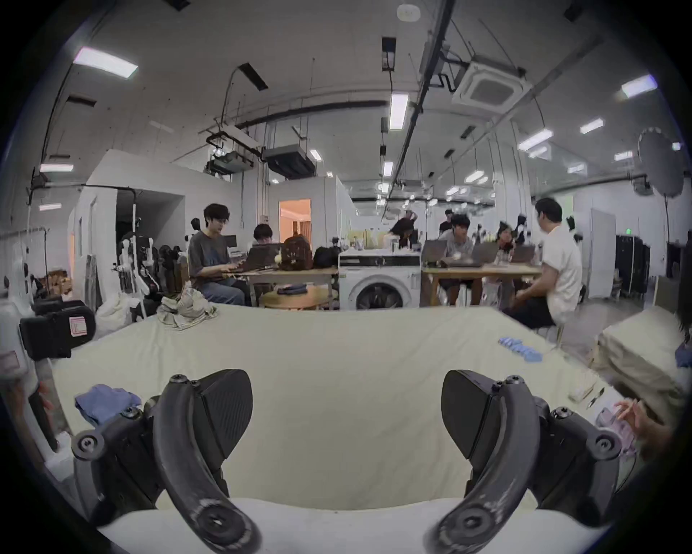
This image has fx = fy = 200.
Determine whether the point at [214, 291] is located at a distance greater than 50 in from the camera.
Yes
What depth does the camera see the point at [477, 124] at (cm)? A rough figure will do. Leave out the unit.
480
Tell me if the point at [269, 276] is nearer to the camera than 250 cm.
Yes
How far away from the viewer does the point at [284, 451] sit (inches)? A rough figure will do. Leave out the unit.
11
